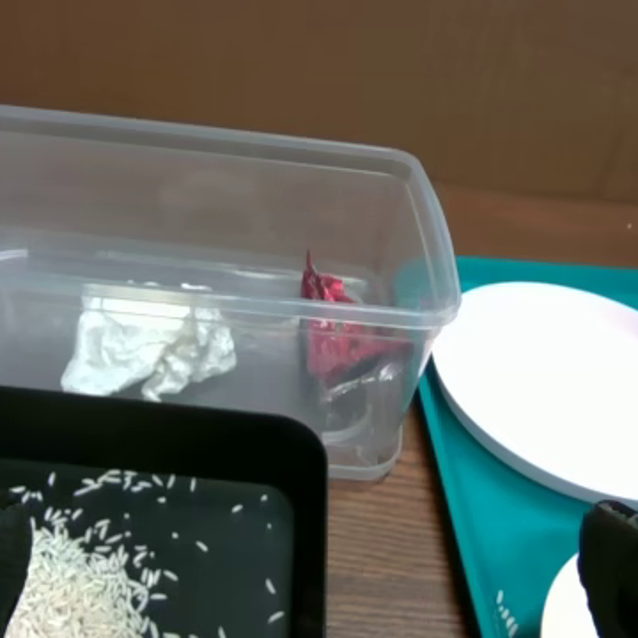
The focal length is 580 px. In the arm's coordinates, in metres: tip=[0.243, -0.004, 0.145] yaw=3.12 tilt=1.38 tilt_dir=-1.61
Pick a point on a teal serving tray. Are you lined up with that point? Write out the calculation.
Teal serving tray: pixel (516, 520)
Going straight down, the gripper lands: below the image
Error right in the image ~ 0.123 m
Error up in the image ~ 0.112 m
Image right, in the arm's axes = (cos(yaw), sin(yaw)) = (cos(3.12), sin(3.12)) = (-1.000, 0.022)
Image up, in the arm's axes = (-sin(yaw), cos(yaw)) = (-0.022, -1.000)
Move = error right * image right + error up * image up = 0.123 * (-1.000, 0.022) + 0.112 * (-0.022, -1.000) = (-0.125, -0.109) m
Goal = tip + move = (0.243, -0.004) + (-0.125, -0.109) = (0.118, -0.113) m
Length of the move = sqrt((-0.125)**2 + (-0.109)**2) = 0.166 m
Lined up (within 0.02 m)? 0.166 >= 0.02, so no
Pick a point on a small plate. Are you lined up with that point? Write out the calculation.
Small plate: pixel (587, 396)
Going straight down, the gripper lands: below the image
Error right in the image ~ 0.191 m
Error up in the image ~ 0.200 m
Image right, in the arm's axes = (cos(yaw), sin(yaw)) = (cos(3.12), sin(3.12)) = (-1.000, 0.022)
Image up, in the arm's axes = (-sin(yaw), cos(yaw)) = (-0.022, -1.000)
Move = error right * image right + error up * image up = 0.191 * (-1.000, 0.022) + 0.200 * (-0.022, -1.000) = (-0.195, -0.196) m
Goal = tip + move = (0.243, -0.004) + (-0.195, -0.196) = (0.048, -0.200) m
Length of the move = sqrt((-0.195)**2 + (-0.196)**2) = 0.276 m
Lined up (within 0.02 m)? 0.276 >= 0.02, so no
